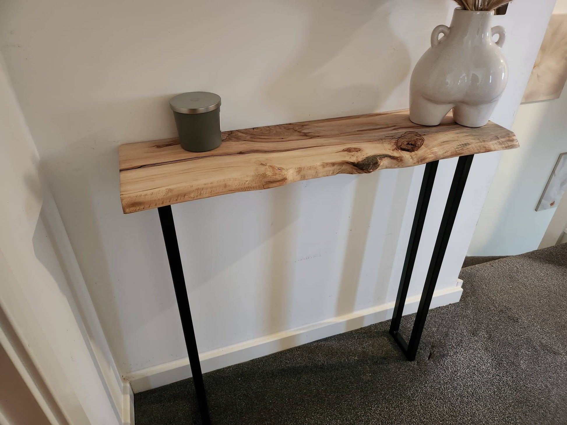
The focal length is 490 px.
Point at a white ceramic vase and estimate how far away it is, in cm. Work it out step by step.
Pixel: (460, 72)
Edge pixels: (433, 125), (491, 11)
Size in the image = sqrt((491 - 433)^2 + (125 - 11)^2) = 128 px
Actual size: about 24.9 cm
Depth = focal length * actual size / size in the image = 490 * 24.9 / 128 = 95.3 cm
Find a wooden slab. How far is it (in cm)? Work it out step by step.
Pixel: (292, 156)
Edge pixels: (122, 178), (508, 130)
Size in the image = sqrt((508 - 122)^2 + (178 - 130)^2) = 389 px
Actual size: about 73.0 cm
Depth = focal length * actual size / size in the image = 490 * 73.0 / 389 = 92.0 cm
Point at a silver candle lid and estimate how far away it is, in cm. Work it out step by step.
Pixel: (195, 102)
Edge pixels: (169, 104), (220, 101)
Size in the image = sqrt((220 - 169)^2 + (104 - 101)^2) = 51 px
Actual size: about 9.1 cm
Depth = focal length * actual size / size in the image = 490 * 9.1 / 51 = 87.4 cm
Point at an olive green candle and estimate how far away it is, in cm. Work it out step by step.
Pixel: (197, 120)
Edge pixels: (191, 92), (204, 151)
Size in the image = sqrt((204 - 191)^2 + (151 - 92)^2) = 60 px
Actual size: about 11.0 cm
Depth = focal length * actual size / size in the image = 490 * 11.0 / 60 = 89.8 cm
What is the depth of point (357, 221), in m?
1.28
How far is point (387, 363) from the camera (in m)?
1.41
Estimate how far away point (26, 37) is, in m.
0.83
